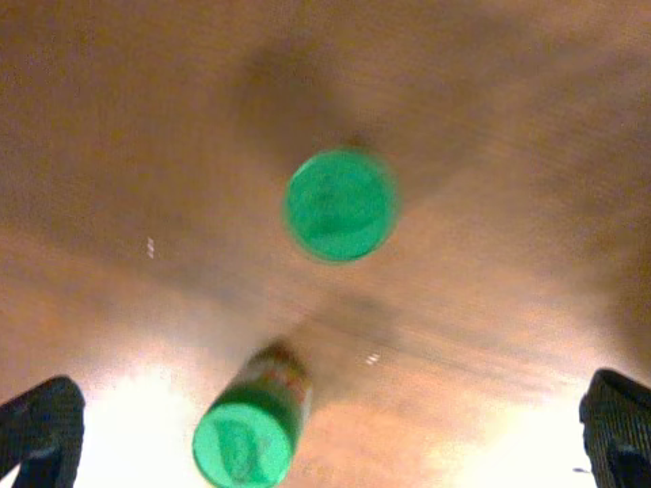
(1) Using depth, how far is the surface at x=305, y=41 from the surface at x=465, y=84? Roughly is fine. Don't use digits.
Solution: Thirteen centimetres.
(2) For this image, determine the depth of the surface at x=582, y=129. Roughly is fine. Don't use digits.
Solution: Thirty-two centimetres.
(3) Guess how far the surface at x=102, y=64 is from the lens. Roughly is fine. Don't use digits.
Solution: Thirty-eight centimetres.
